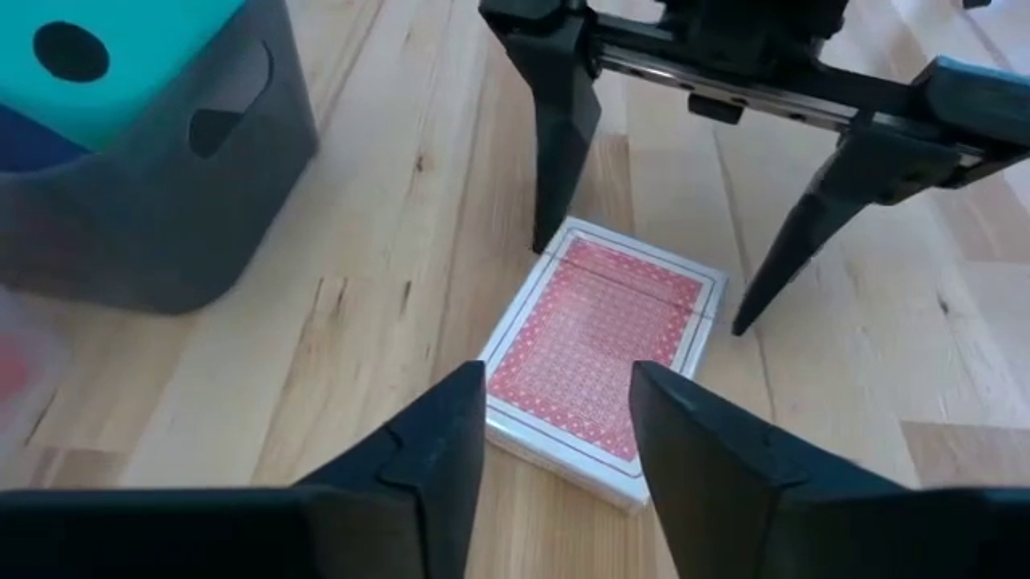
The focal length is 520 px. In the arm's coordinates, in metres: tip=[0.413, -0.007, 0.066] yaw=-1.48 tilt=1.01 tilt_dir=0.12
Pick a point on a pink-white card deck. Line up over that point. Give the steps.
Pink-white card deck: at (613, 306)
Where the gripper would land: (559, 493)
Gap right in the image ≈ 0.021 m
Gap up in the image ≈ 0.059 m
Image right, in the arm's axes = (cos(yaw), sin(yaw)) = (cos(-1.48), sin(-1.48)) = (0.091, -0.996)
Image up, in the arm's axes = (-sin(yaw), cos(yaw)) = (0.996, 0.091)
Move = gap right * image right + gap up * image up = 0.021 * (0.091, -0.996) + 0.059 * (0.996, 0.091) = (0.061, -0.016) m
Target = tip + move = (0.413, -0.007) + (0.061, -0.016) = (0.474, -0.023) m
Distance to move = sqrt(0.061^2 + (-0.016)^2) = 0.063 m
Lined up before moving (within 0.02 m)? 0.063 >= 0.02, so no
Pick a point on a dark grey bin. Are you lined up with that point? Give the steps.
Dark grey bin: at (134, 225)
Where the gripper would land: (559, 493)
Gap right in the image ≈ -0.134 m
Gap up in the image ≈ 0.065 m
Image right, in the arm's axes = (cos(yaw), sin(yaw)) = (cos(-1.48), sin(-1.48)) = (0.091, -0.996)
Image up, in the arm's axes = (-sin(yaw), cos(yaw)) = (0.996, 0.091)
Move = gap right * image right + gap up * image up = -0.134 * (0.091, -0.996) + 0.065 * (0.996, 0.091) = (0.053, 0.139) m
Target = tip + move = (0.413, -0.007) + (0.053, 0.139) = (0.466, 0.132) m
Distance to move = sqrt(0.053^2 + 0.139^2) = 0.149 m
Lined up (within 0.02 m)? 0.149 >= 0.02, so no
